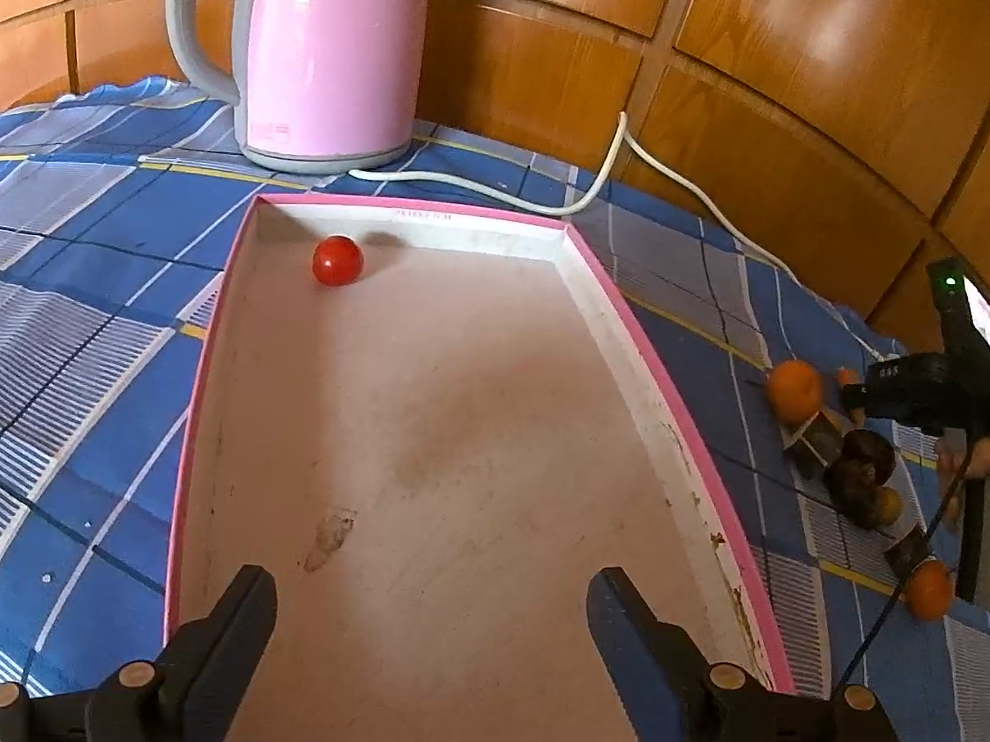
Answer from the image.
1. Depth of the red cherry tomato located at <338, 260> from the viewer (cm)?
23.0
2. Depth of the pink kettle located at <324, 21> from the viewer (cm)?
24.3
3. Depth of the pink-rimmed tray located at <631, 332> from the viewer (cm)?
22.6
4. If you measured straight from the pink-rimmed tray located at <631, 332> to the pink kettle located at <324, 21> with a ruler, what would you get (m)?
0.279
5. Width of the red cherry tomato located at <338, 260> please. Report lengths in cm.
2.5
